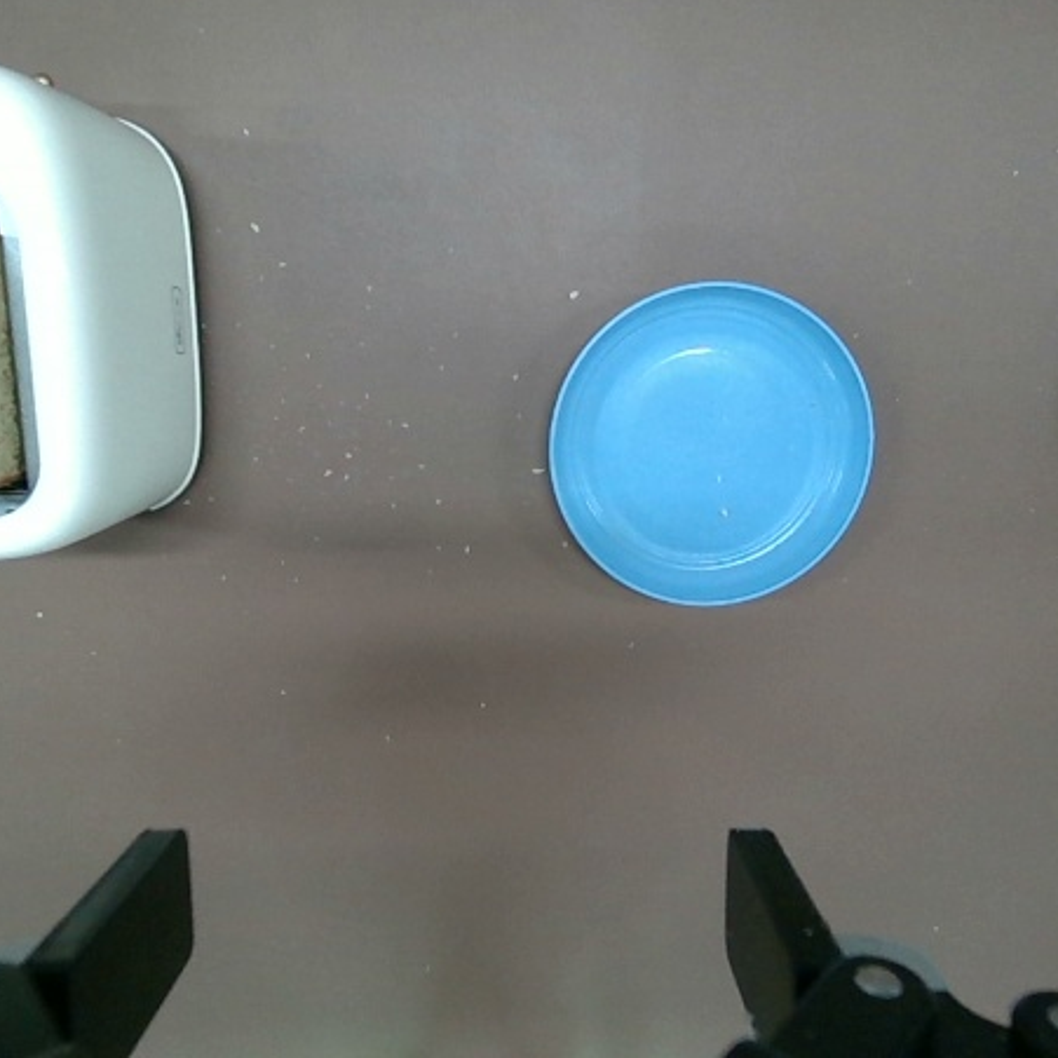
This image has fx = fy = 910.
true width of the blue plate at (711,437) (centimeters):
19.7
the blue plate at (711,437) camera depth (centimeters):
56.9
